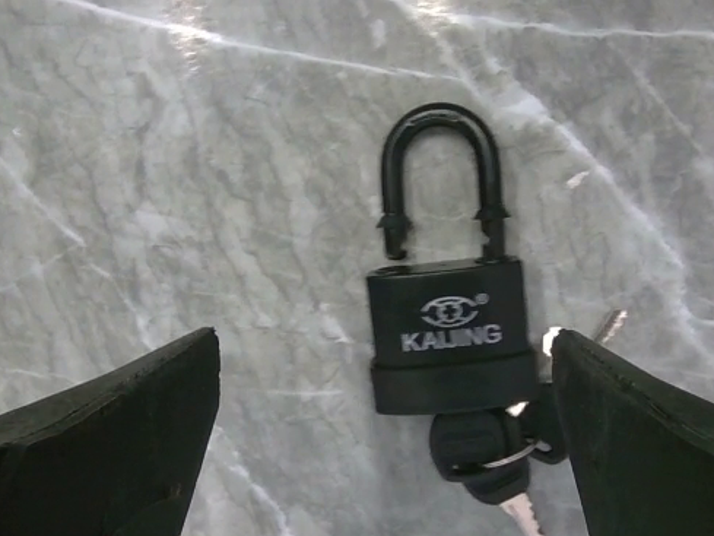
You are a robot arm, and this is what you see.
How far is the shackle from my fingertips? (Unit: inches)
I'd put it at 3.5in.
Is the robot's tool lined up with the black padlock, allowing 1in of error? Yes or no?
no
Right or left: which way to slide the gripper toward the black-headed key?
Right, I think.
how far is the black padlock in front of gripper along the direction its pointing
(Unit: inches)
0.8in or so.
